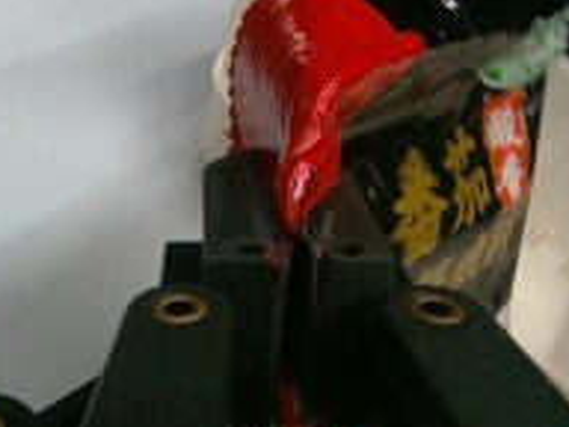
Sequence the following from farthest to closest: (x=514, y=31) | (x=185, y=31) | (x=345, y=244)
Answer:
(x=185, y=31) > (x=514, y=31) > (x=345, y=244)

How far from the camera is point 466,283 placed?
16.4 centimetres

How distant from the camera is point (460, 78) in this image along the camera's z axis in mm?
140

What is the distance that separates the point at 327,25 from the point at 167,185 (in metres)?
0.214

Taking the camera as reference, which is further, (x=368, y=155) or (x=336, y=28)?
(x=368, y=155)

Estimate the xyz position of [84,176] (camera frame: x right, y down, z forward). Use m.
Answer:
(-0.092, -0.017, 0.287)

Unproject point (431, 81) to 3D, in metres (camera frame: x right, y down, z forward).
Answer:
(0.027, -0.025, 0.123)

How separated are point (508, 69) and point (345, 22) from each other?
72 mm

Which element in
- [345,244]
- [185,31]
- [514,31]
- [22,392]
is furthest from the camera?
[185,31]

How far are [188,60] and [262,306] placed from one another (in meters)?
0.314

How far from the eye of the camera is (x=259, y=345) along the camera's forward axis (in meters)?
0.081

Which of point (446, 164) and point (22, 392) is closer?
point (446, 164)

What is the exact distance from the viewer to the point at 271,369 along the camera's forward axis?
0.268 ft

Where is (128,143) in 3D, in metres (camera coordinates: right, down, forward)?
(-0.077, -0.034, 0.311)

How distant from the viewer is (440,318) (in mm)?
74

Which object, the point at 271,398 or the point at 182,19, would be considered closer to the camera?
the point at 271,398

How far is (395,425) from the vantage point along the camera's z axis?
0.242 ft

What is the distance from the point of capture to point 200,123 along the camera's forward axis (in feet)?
1.116

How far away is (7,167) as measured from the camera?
0.273m

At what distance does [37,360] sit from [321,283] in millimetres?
180

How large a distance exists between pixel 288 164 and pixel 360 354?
0.088ft

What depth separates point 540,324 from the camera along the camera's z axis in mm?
340

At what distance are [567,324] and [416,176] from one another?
246 millimetres
